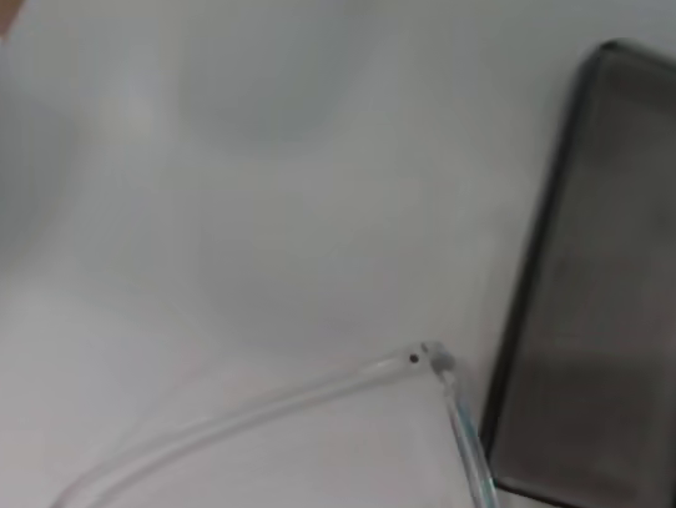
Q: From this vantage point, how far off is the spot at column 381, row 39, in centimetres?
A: 28.6
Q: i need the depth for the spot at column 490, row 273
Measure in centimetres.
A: 27.7
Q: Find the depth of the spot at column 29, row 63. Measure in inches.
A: 10.4
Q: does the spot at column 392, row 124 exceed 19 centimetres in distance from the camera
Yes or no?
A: Yes.
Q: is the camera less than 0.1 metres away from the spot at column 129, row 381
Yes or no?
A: No.
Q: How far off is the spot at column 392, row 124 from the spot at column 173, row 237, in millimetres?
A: 91
